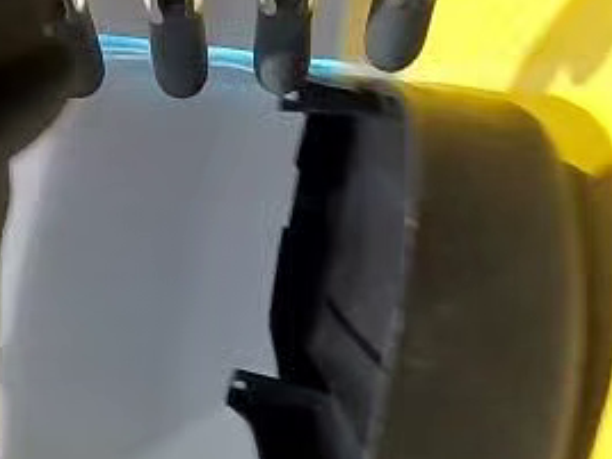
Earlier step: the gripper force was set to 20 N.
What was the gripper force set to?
20 N
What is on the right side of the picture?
A dark, curved plastic-looking part
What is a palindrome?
A palindrome is a word or phrase that reads the same forwards and backwards.
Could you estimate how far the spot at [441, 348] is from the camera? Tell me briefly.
14.3 centimetres.
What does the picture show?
A close-up of a dark, curved plastic-looking part beside a smooth grey surface, with yellow behind it and dark gripper fingertips along the top.
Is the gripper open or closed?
The dark fingers at the top edge are spread apart, so it looks open.
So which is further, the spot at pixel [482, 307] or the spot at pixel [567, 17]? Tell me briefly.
It would be the spot at pixel [567, 17].
